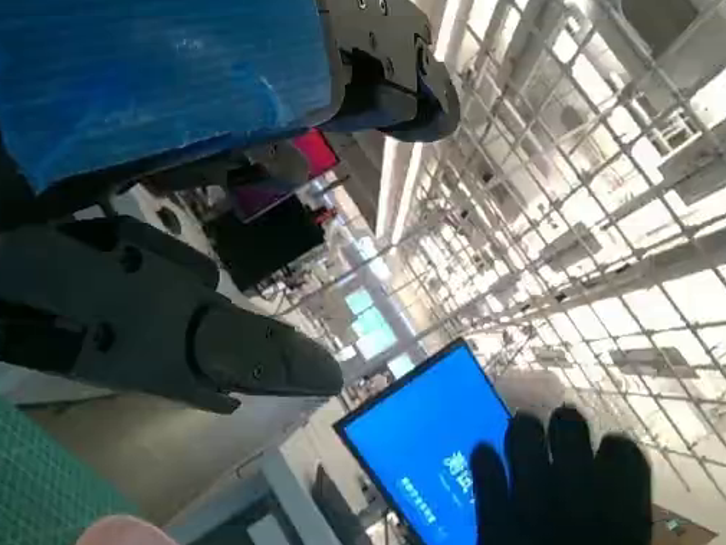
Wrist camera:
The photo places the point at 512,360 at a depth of 6.05m.
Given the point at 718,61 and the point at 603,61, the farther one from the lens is the point at 603,61.
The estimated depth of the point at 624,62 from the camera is 3.28m.
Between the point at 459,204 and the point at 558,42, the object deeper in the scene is the point at 459,204.
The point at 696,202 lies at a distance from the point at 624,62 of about 0.92m.
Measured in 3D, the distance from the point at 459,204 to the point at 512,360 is 1.74m.
